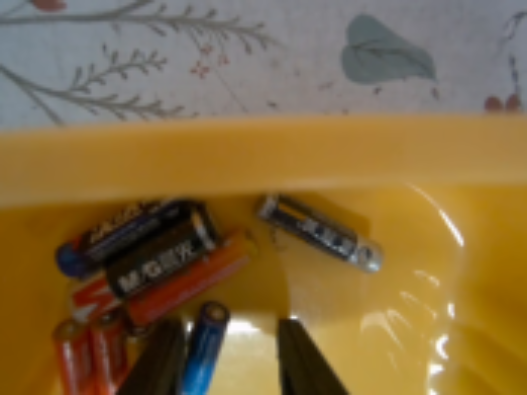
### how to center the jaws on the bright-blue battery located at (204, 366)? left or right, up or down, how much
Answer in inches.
Translate 0.4 inches left and 0.1 inches down.

